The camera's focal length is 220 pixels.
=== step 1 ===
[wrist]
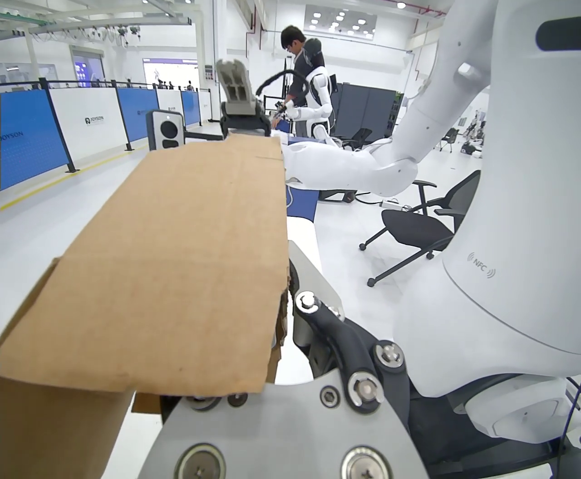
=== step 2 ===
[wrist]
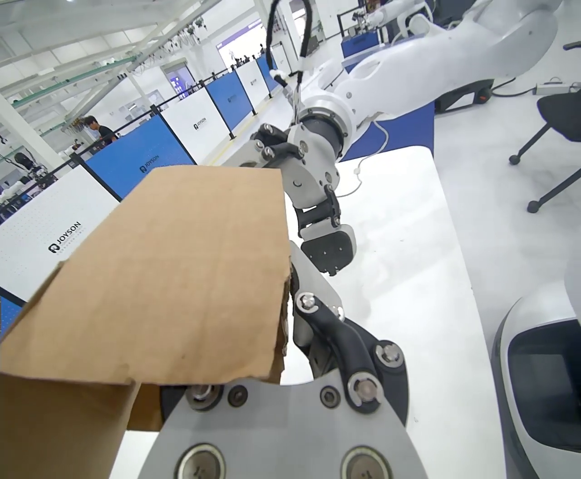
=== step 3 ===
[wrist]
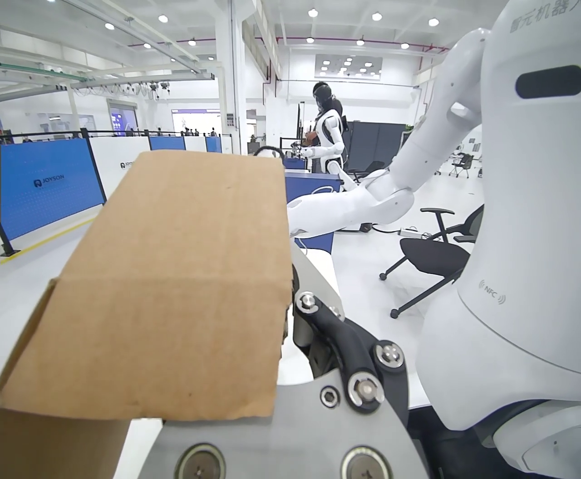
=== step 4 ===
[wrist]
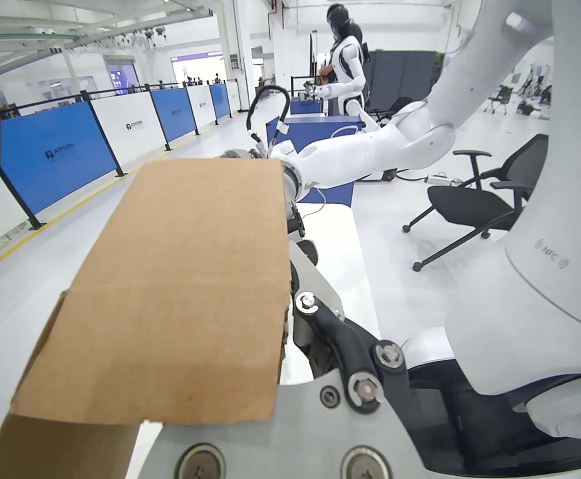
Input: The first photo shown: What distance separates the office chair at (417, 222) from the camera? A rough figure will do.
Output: It's 1.5 m away.
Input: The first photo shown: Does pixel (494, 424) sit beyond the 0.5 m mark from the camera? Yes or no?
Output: no
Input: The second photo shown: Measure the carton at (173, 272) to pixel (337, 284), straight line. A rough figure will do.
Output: roughly 0.4 m
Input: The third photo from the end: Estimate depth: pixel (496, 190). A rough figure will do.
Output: Depth: 1.2 m.
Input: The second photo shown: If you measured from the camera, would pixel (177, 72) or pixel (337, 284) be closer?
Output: It looks like pixel (337, 284) is nearer.
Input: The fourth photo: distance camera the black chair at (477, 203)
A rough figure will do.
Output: 1.2 m.
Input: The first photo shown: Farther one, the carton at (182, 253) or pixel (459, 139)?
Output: The more distant is pixel (459, 139).
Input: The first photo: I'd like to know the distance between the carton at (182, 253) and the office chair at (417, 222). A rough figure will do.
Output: About 1.7 m apart.
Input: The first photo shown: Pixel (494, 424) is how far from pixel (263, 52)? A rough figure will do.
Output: roughly 8.5 m
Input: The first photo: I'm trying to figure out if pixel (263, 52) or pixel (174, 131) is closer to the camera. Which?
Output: Should be pixel (174, 131).
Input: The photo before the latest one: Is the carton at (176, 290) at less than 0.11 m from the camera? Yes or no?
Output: yes
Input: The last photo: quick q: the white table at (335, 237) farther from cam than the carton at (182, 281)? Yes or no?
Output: yes
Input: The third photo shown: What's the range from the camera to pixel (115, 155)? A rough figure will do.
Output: It's about 3.2 m away.
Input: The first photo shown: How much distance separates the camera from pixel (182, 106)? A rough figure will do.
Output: 5.6 m.
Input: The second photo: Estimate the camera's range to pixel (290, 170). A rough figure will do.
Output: Somewhere near 0.2 m.
